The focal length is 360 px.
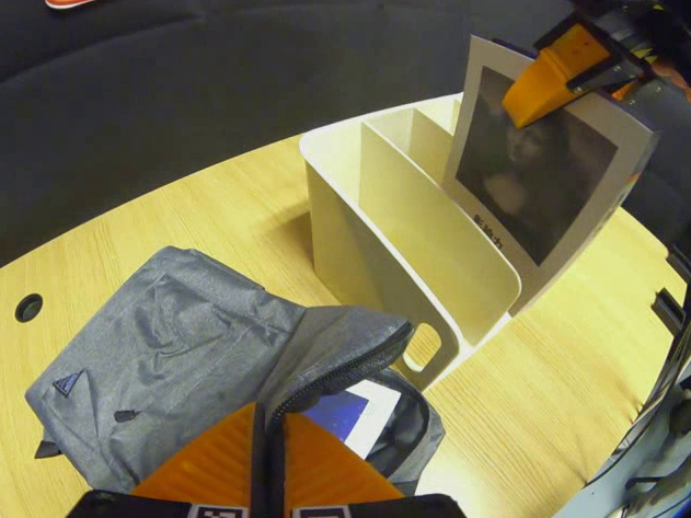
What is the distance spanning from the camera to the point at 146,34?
30.1 centimetres

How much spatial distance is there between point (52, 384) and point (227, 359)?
21.9cm

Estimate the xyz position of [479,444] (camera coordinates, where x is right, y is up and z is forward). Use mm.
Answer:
(160, -219, 314)

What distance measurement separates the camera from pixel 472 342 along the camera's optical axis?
0.385 m

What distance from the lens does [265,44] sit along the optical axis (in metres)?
0.423

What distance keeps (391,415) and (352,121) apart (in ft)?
1.135

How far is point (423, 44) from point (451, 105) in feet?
1.080

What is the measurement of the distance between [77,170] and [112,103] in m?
0.133

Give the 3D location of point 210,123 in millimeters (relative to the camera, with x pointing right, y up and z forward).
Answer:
(-203, 252, 492)

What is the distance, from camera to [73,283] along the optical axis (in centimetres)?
40.5

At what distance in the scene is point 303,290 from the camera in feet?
1.424

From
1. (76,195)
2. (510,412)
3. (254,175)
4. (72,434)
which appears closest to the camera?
(72,434)

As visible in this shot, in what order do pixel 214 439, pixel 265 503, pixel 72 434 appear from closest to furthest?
pixel 265 503 < pixel 214 439 < pixel 72 434

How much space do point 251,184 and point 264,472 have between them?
0.538 m

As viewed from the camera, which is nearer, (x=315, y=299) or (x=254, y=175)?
(x=315, y=299)

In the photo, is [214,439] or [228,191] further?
[228,191]

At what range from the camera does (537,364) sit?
0.376 metres

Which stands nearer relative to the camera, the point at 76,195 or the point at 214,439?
the point at 214,439

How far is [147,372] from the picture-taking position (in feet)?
0.974

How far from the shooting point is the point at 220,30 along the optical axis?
14.25 inches

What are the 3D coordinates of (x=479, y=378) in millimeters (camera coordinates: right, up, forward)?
(161, -149, 363)

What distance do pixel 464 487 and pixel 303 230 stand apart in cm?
43.0

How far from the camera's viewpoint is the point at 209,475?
0.247 feet
